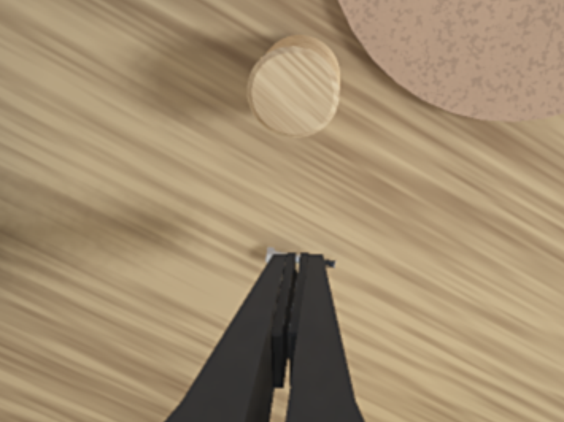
The hand-frame displacement from the fingertips to the cylinder @ 294,88 is 0.0 cm left, 4.6 cm up and 0.2 cm forward.
